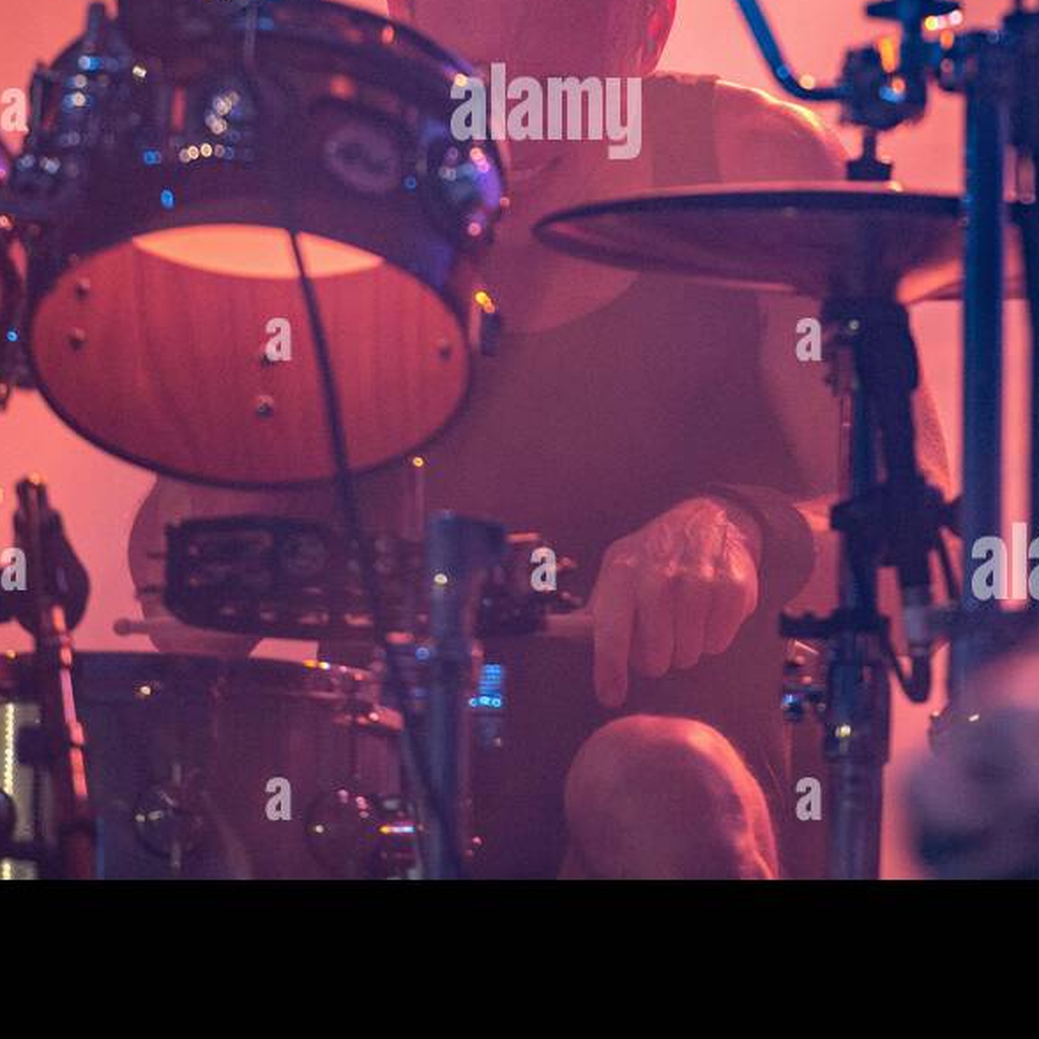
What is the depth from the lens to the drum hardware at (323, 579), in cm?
430.6
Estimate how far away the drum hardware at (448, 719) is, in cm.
426.9
